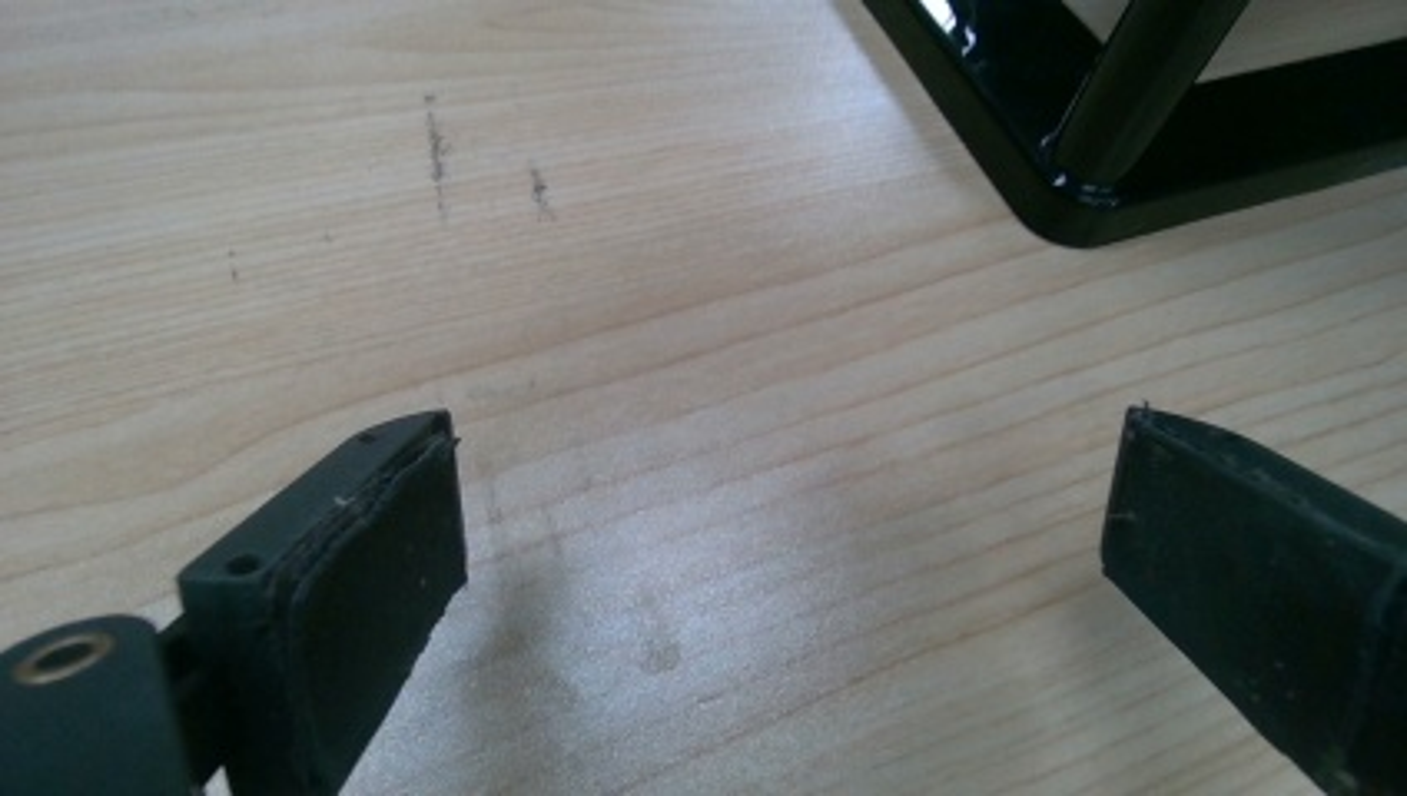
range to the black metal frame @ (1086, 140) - 5.5 inches
